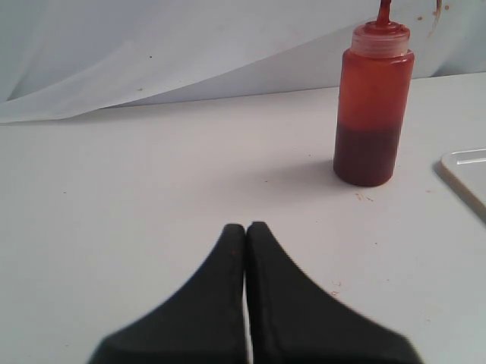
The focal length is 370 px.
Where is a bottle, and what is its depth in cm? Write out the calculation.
Position in the image: (372, 114)
Endpoints: (339, 86), (406, 99)
Apparent size = √((406 - 339)² + (99 - 86)²) = 68 px
Physical size ≈ 7.2 cm
Depth = focal length × physical size / apparent size = 370 × 7.2 / 68 = 39.2 cm
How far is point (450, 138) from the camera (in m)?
0.531
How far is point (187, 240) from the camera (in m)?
0.396
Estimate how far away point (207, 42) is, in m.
0.624
